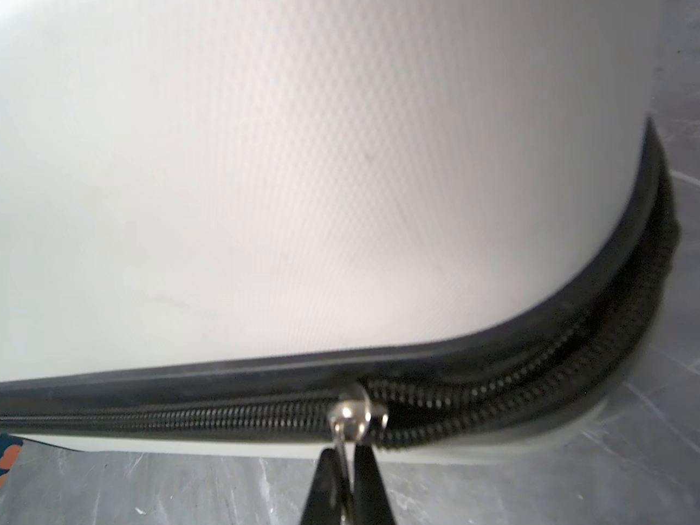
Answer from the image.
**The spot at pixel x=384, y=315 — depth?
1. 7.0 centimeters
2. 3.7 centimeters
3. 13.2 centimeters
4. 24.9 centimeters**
1

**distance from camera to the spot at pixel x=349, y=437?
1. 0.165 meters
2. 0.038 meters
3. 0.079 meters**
3

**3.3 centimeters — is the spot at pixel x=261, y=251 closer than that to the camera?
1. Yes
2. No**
2

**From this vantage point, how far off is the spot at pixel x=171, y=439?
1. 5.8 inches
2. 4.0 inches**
2

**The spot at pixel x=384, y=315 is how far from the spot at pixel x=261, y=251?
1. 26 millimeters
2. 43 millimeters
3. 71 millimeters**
1

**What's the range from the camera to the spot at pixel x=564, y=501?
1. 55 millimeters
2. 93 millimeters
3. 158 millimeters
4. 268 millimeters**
3

